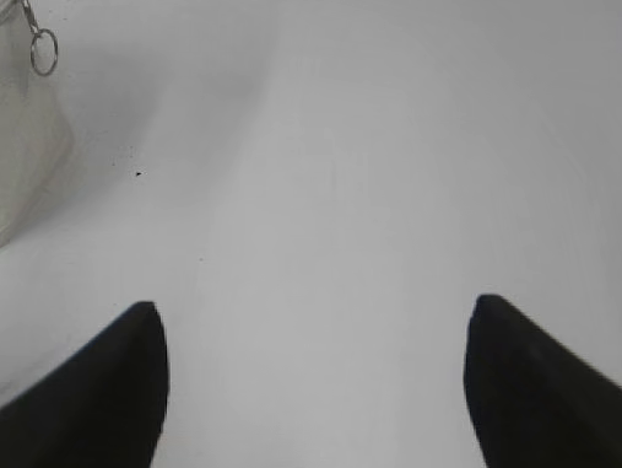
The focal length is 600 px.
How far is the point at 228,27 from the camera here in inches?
20.64

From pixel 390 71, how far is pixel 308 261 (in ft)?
0.642

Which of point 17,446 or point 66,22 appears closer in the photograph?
point 17,446

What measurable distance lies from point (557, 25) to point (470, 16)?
3.01 inches

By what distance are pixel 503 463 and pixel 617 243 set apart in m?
0.340

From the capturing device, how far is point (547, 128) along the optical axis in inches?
17.97

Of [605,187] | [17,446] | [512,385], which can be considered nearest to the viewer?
[17,446]

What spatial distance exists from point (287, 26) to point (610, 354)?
0.363 m

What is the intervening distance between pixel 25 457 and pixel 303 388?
27.8 cm

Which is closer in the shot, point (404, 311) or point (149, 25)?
point (404, 311)

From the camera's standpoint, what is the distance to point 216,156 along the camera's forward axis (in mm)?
439

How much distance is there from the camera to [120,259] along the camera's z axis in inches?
15.32

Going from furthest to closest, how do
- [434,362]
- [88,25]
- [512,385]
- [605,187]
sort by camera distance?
[88,25], [605,187], [434,362], [512,385]

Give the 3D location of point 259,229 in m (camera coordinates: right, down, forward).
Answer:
(-0.034, -0.003, 0.403)

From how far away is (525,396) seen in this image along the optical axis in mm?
93

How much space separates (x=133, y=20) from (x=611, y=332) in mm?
448

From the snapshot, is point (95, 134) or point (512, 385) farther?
point (95, 134)

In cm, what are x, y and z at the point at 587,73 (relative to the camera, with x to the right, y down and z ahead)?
(22.8, -13.3, 49.2)

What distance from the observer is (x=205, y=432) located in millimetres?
327

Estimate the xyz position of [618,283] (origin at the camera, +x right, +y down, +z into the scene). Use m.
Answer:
(0.195, 0.031, 0.379)

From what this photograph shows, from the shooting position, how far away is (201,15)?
21.03 inches

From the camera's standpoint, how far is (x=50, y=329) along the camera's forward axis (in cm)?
36.1

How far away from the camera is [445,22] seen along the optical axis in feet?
1.738
